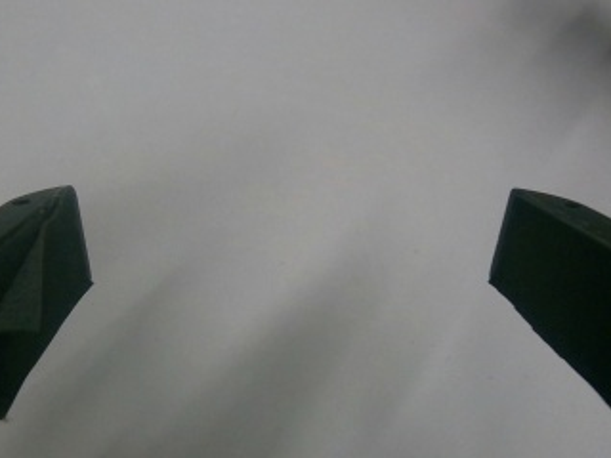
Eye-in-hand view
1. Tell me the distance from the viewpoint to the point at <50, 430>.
9.3 centimetres
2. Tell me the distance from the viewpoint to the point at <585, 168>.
21.9 centimetres
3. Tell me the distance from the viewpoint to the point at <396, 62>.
20.7 centimetres
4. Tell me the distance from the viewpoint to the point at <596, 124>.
24.3 centimetres
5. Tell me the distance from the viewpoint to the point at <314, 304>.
13.3 centimetres
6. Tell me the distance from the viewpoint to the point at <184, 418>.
10.5 centimetres
